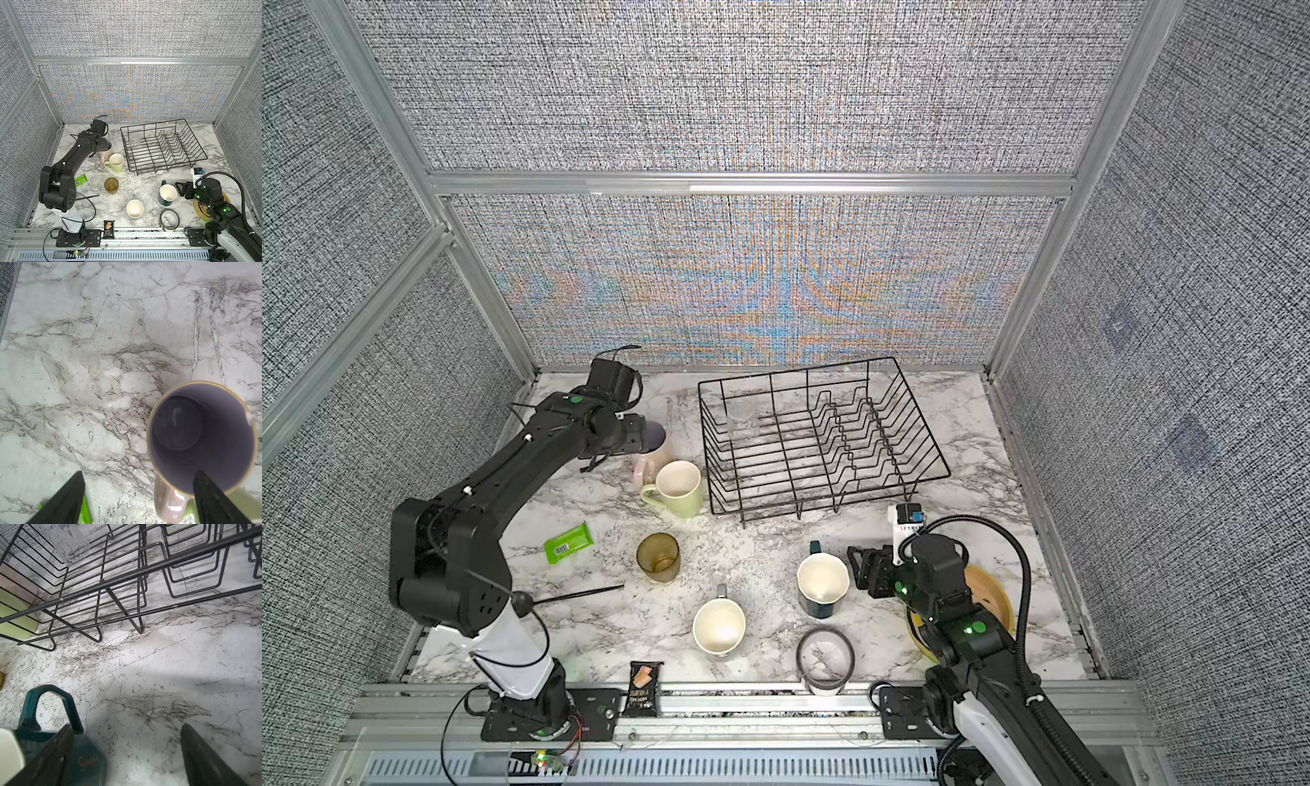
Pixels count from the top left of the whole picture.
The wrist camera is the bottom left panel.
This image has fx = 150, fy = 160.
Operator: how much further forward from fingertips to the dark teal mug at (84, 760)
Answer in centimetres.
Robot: 1.5 cm
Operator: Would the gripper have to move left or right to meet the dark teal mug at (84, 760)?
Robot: left
